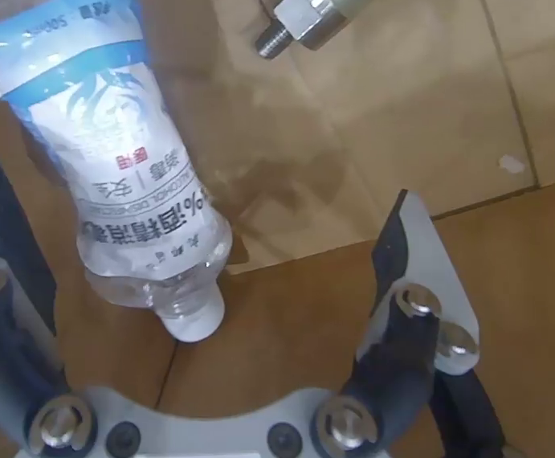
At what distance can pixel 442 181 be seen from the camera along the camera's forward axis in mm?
174

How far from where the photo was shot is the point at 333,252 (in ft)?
0.684

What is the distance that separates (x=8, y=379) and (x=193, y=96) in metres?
0.123

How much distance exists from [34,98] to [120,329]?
122 mm

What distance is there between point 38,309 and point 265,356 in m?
0.123

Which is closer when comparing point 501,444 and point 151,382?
point 501,444

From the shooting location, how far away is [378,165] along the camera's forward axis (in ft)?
0.562

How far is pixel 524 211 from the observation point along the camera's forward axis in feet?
0.555

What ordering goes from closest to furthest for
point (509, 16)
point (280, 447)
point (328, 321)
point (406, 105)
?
point (280, 447), point (509, 16), point (406, 105), point (328, 321)

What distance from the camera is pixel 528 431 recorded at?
0.403ft

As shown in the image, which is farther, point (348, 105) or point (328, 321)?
point (328, 321)

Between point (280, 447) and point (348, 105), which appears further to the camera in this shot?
point (348, 105)

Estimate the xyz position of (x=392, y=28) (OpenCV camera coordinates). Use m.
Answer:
(0.041, -0.069, 0.132)

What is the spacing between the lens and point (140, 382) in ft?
0.613

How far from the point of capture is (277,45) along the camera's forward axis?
0.131 m

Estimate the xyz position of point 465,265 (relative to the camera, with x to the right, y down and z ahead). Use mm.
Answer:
(74, 14, 168)

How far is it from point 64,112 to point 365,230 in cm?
14.6

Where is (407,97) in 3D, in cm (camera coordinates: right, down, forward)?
(5.0, -5.0, 15.0)

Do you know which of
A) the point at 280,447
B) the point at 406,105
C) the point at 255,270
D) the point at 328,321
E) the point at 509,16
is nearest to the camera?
the point at 280,447

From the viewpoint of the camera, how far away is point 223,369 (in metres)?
0.195

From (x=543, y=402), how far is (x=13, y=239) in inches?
6.04

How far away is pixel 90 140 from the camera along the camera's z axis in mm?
104

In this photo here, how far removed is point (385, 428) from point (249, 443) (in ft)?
0.079
